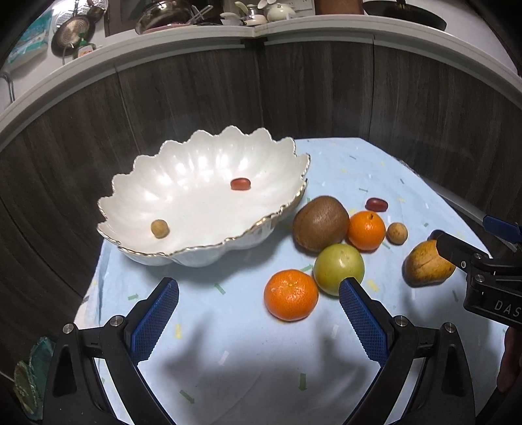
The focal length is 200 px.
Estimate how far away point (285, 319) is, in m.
0.151
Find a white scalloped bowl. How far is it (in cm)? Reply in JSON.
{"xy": [182, 186], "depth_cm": 32.5}
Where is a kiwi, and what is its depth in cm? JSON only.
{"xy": [321, 223], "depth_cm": 18.9}
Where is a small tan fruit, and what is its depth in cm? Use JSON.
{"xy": [397, 232], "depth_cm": 19.4}
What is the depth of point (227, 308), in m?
0.176
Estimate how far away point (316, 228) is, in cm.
18.9
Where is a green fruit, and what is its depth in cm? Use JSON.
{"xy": [339, 262], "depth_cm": 15.6}
